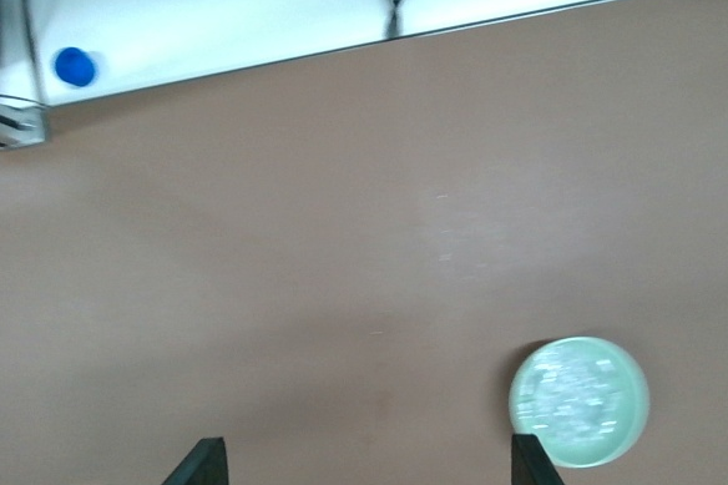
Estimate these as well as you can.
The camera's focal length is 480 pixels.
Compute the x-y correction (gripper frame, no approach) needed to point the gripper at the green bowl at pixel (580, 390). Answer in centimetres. In the gripper frame, pointing the fingers straight at the green bowl at pixel (580, 390) calls for a shift of 20.9 cm to the right and 11.5 cm down.
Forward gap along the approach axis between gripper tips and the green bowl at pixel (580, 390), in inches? I'd say 13.7 in.
